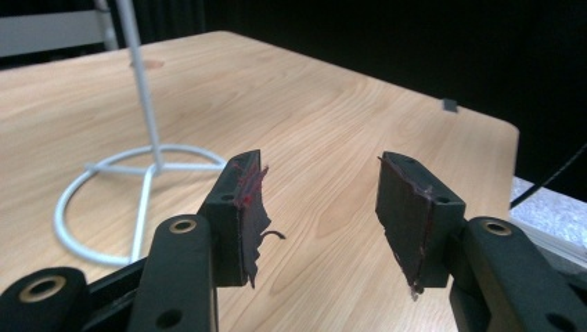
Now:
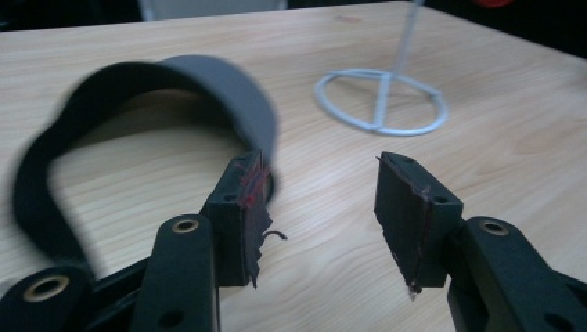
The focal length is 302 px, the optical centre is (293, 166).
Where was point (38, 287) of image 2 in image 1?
on the gripper
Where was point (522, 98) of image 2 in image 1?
[329, 146]
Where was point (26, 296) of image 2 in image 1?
on the gripper
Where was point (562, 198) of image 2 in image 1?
[363, 301]
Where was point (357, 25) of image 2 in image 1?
[156, 73]
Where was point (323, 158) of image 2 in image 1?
out of view
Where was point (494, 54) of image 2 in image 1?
[307, 88]
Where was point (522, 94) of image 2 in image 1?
[330, 140]
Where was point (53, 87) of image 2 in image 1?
out of view
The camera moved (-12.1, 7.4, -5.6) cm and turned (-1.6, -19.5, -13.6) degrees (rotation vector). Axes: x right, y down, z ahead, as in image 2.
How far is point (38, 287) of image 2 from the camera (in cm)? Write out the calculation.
Match in image 1: it moves with the camera, so can't triangulate
Depth by eye ≈ 5.5 cm
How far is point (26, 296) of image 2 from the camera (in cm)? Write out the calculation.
Match in image 1: it moves with the camera, so can't triangulate
Depth by eye ≈ 5.2 cm
